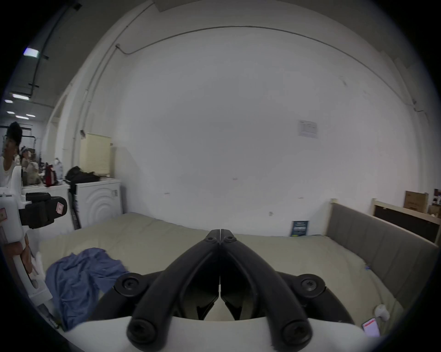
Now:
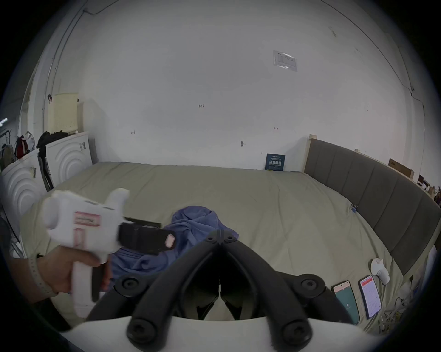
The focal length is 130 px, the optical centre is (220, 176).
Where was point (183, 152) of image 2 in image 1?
[216, 219]
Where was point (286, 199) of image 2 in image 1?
[309, 268]
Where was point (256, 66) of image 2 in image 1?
[283, 138]
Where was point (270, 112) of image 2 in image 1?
[296, 183]
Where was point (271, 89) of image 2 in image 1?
[297, 161]
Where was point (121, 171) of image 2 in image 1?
[156, 232]
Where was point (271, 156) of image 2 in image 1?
[296, 223]
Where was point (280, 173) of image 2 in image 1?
[303, 237]
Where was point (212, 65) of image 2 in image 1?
[245, 138]
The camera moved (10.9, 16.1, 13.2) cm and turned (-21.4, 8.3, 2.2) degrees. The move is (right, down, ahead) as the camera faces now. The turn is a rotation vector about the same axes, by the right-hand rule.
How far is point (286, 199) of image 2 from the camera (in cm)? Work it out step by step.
In image 1: (309, 268)
Lens distortion: too large to triangulate
Depth: about 58.0 cm
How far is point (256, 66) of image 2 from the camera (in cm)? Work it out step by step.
In image 1: (283, 138)
Lens distortion: too large to triangulate
Depth: about 76.3 cm
